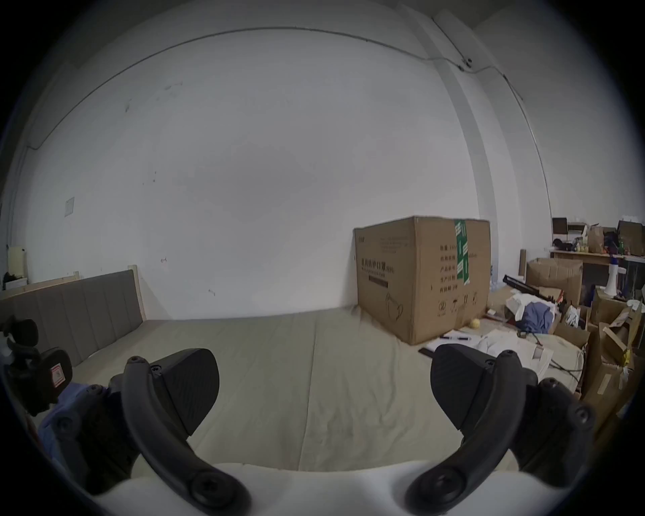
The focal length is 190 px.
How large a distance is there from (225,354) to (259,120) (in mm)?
1355

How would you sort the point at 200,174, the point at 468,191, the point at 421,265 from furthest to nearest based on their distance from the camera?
the point at 468,191 → the point at 200,174 → the point at 421,265

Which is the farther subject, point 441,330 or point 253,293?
point 253,293

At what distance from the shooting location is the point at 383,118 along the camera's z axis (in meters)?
1.208

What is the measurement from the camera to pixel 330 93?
1.105 metres

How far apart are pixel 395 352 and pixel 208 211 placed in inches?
47.47

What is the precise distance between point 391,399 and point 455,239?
0.634m

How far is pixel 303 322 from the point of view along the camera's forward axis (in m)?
0.969

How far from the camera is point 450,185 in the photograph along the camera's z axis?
1.399 meters

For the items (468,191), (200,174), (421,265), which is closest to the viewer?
(421,265)

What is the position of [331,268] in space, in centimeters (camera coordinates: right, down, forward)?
(5.9, 6.4, 119.1)

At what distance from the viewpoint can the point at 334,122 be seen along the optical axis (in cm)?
112.9

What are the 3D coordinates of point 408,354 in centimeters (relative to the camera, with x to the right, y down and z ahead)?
(31.0, 34.6, 58.5)

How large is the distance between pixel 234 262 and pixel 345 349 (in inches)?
30.98

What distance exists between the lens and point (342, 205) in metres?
1.182

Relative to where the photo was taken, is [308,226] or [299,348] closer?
[299,348]

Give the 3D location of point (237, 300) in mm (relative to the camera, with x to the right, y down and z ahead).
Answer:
(-513, 255, 1070)

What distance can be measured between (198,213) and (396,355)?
4.109 feet

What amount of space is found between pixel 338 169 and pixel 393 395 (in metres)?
1.213

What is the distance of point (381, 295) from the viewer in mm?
903

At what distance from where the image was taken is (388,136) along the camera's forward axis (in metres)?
1.224

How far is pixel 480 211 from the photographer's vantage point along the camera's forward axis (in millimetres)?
1546

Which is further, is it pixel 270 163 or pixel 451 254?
pixel 270 163
